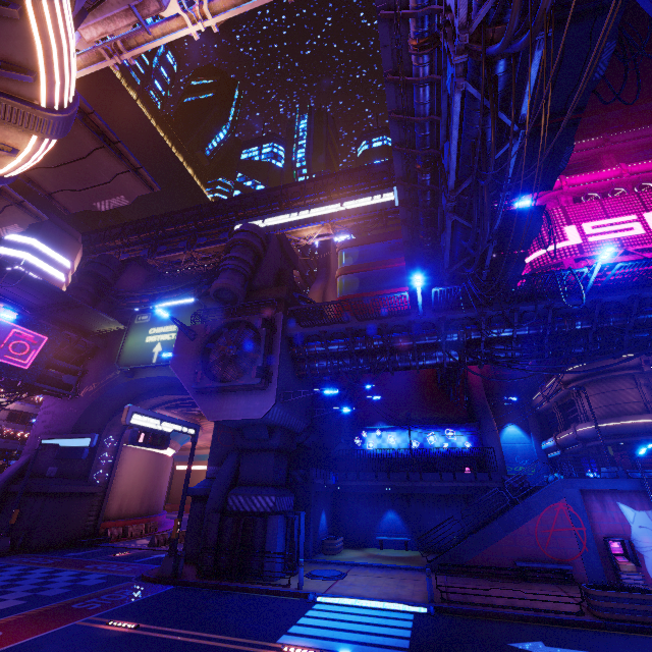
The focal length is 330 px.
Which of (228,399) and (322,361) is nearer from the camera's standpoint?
(228,399)

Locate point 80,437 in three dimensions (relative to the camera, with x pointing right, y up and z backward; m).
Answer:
(-17.47, -7.96, -23.25)

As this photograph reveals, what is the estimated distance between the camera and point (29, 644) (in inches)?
366

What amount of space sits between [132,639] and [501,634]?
11.5 metres

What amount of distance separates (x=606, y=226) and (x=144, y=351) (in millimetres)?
41003

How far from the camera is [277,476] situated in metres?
18.9

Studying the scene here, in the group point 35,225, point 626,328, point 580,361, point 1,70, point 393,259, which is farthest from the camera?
point 35,225

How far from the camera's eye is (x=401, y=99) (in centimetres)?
1258

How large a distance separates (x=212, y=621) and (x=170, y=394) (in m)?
20.3

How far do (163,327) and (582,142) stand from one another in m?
45.2

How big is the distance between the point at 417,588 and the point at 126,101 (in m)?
96.9

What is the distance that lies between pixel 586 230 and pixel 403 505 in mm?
28127

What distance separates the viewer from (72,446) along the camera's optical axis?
2311 centimetres

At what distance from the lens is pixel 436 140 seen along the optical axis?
50.0 feet

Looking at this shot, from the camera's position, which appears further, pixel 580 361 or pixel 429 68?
pixel 580 361

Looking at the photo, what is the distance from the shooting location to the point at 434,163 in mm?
15352

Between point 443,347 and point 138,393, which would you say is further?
point 138,393

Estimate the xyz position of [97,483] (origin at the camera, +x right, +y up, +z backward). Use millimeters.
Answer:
(-19589, -13481, -27922)

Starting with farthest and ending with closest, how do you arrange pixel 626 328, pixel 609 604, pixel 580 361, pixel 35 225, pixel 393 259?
pixel 35 225 → pixel 393 259 → pixel 580 361 → pixel 626 328 → pixel 609 604

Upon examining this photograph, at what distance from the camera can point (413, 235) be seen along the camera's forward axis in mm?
20828

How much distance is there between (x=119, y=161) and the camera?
32.5 ft

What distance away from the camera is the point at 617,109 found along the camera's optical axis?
40344 mm

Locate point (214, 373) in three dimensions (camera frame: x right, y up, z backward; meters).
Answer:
(-6.28, -2.67, -18.36)
